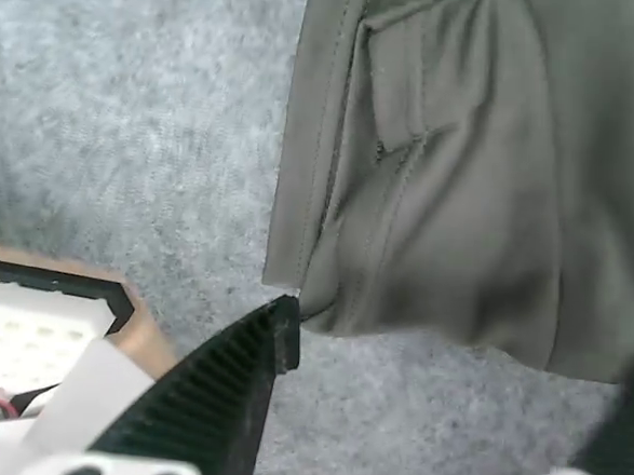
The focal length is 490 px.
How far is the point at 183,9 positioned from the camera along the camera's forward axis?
14.6cm

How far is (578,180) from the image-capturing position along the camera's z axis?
0.520 ft

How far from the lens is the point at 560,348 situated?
0.178m

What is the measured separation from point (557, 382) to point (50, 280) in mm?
207

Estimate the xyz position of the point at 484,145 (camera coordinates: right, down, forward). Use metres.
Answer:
(0.055, -0.030, 0.157)

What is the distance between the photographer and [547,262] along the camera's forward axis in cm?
17.1

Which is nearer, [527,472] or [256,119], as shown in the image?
[256,119]

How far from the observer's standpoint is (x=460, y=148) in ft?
0.510

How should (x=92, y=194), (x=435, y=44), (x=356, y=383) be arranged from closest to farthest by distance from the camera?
(x=435, y=44) < (x=92, y=194) < (x=356, y=383)

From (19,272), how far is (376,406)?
0.150 m

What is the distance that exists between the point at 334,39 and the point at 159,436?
4.64 inches

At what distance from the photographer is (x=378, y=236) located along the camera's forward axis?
0.538 feet

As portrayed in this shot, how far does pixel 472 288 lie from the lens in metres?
0.179

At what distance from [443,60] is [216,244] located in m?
0.099

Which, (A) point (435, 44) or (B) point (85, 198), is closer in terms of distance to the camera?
(A) point (435, 44)

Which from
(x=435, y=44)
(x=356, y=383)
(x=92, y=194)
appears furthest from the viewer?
(x=356, y=383)

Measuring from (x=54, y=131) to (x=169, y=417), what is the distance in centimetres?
11.7

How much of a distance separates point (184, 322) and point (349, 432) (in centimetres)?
8.9

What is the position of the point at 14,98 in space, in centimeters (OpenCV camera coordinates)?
(-9.6, -4.4, 15.8)

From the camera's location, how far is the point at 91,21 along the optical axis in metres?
0.148

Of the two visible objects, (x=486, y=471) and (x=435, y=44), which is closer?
(x=435, y=44)

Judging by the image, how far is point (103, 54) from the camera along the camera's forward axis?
15.2 cm

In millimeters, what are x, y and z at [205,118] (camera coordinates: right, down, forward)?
(-36, -39, 160)
